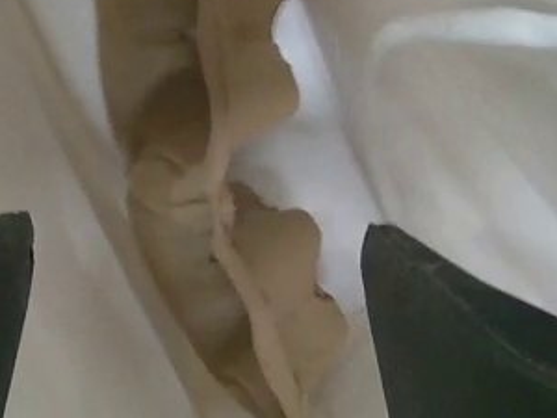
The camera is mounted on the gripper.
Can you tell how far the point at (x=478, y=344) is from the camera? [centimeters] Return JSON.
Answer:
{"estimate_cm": 9.0}
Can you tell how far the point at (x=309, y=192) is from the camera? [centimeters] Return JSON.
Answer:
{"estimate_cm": 34.0}
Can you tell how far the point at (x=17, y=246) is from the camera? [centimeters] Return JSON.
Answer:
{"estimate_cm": 13.5}
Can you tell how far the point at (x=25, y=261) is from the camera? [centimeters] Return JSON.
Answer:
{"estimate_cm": 14.2}
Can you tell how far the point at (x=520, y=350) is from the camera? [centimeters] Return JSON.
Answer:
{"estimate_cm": 8.5}
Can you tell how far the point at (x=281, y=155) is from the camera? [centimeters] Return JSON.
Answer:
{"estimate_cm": 33.1}
